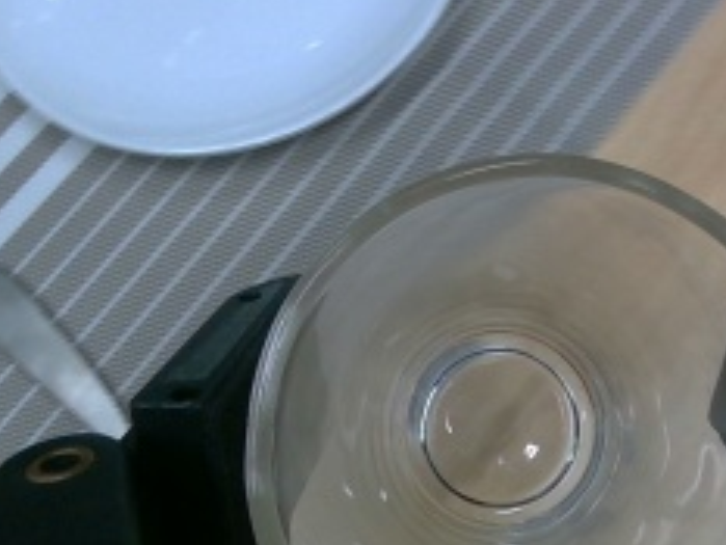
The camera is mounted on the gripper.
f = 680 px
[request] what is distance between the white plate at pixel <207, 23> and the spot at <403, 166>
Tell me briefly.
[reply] roughly 98 mm
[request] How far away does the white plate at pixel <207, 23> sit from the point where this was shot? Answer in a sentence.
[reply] That's 277 mm.
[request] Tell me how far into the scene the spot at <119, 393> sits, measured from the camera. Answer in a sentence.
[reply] I'd estimate 252 mm.
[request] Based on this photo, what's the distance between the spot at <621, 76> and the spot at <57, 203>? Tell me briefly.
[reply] About 217 mm apart.
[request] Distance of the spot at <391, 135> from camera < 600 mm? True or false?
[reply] true
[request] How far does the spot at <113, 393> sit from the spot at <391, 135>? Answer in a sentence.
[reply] I get 136 mm.
